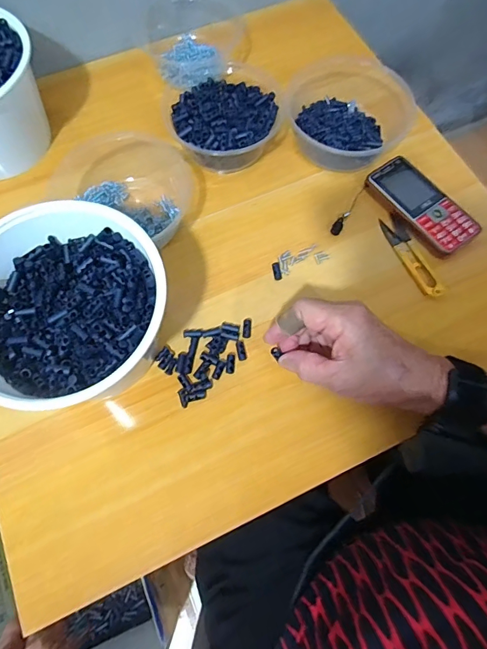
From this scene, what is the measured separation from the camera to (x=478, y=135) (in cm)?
124.1

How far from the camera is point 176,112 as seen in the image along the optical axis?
463 mm

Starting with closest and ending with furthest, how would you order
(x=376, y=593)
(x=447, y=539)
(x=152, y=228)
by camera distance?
(x=376, y=593) < (x=447, y=539) < (x=152, y=228)

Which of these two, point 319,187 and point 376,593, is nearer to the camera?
point 376,593

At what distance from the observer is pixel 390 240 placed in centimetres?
46.6

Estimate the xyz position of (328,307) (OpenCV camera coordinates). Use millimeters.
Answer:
(68, -14, 338)

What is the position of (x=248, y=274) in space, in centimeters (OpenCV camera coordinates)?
(0.5, -5.5, 45.1)

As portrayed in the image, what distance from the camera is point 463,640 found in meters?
0.269

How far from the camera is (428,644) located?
0.904 feet

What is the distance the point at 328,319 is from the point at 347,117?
313 millimetres

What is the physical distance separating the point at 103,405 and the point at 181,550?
0.145 meters

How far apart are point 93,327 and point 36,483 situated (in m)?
0.158

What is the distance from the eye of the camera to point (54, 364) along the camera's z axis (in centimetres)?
32.6

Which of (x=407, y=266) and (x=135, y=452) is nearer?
(x=135, y=452)

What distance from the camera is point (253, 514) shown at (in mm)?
370

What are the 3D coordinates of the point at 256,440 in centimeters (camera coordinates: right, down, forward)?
(1.2, 10.7, 39.7)

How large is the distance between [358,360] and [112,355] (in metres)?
0.194

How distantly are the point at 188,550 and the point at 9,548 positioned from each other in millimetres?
153

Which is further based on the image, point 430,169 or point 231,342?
point 430,169

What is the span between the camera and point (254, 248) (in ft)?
1.502

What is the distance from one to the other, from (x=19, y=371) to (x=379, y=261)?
1.206 ft

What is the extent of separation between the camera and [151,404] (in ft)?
1.316

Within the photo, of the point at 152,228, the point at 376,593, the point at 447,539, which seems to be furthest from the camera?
the point at 152,228
